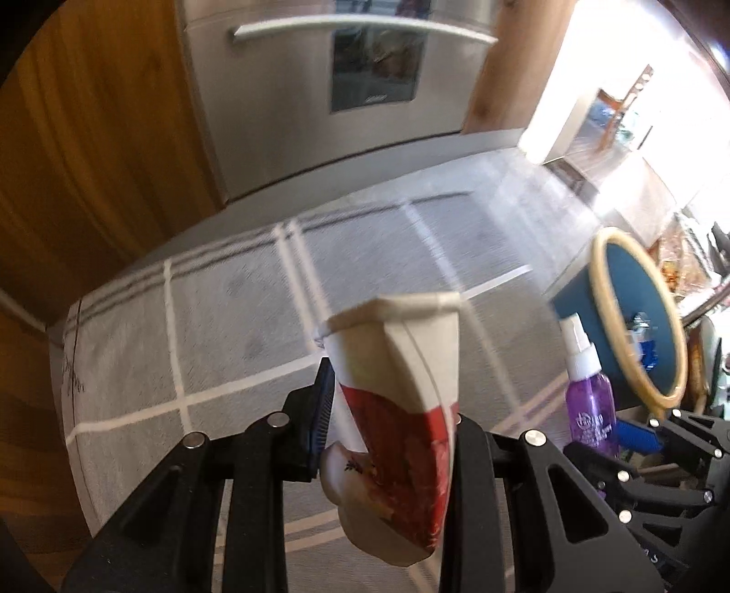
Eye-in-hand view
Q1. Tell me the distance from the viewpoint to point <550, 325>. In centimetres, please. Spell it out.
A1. Twenty-three centimetres.

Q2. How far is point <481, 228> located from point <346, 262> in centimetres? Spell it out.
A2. Fifteen centimetres.

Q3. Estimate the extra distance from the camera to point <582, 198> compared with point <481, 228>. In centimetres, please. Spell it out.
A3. Forty-nine centimetres.

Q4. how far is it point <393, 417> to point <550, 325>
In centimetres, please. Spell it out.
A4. Twenty-four centimetres.

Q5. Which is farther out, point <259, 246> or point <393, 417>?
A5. Point <259, 246>.

